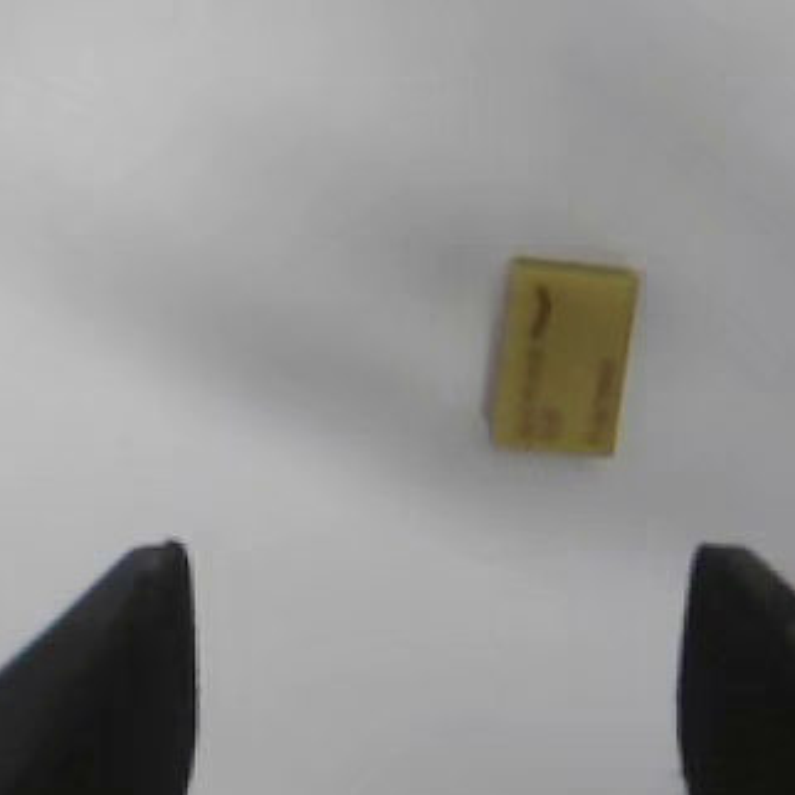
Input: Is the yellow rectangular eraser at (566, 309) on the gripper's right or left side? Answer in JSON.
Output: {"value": "right"}
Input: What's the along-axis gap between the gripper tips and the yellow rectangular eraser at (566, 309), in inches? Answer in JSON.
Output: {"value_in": 3}
